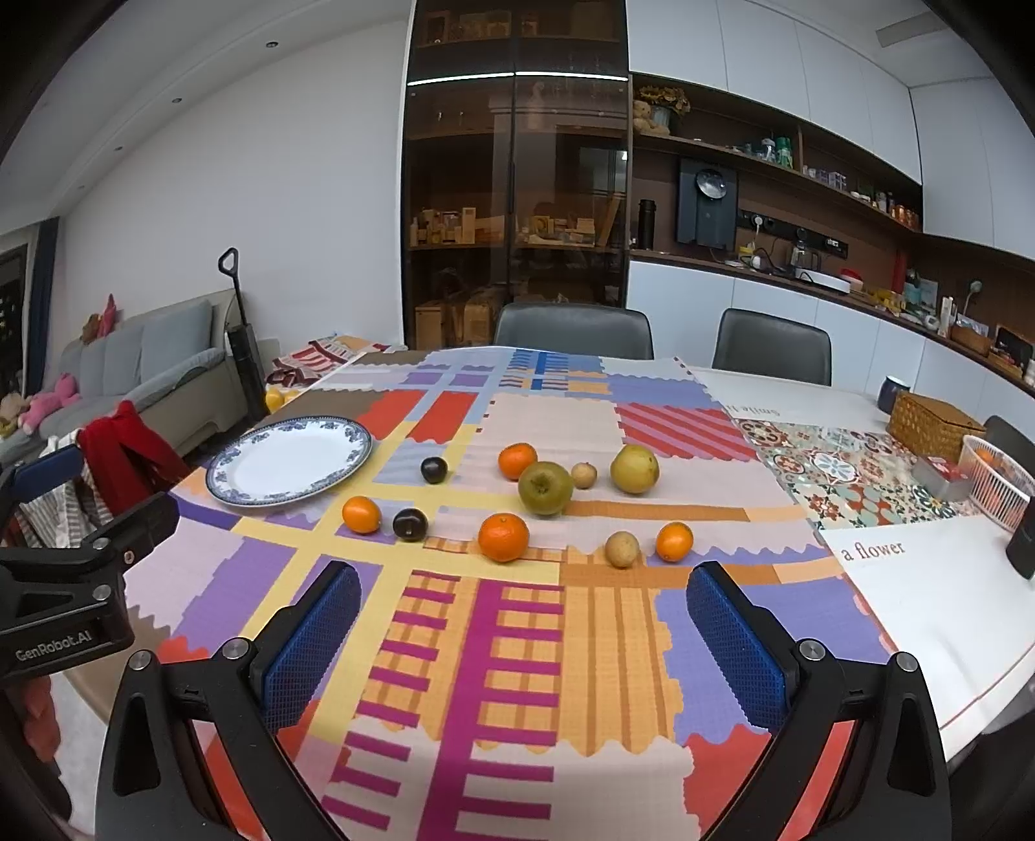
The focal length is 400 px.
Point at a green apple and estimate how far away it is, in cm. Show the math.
Position in the image: (544, 486)
Edge pixels: (518, 488), (573, 488)
Size in pixels = 573 − 518 = 55 px
Actual size ≈ 4.8 cm
Depth = focal length × actual size / size in pixels = 400 × 4.8 / 55 = 34.9 cm
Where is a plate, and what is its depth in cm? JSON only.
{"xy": [292, 459], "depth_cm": 42.5}
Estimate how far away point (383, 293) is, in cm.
171.0
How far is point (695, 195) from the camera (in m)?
1.32
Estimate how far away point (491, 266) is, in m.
1.39
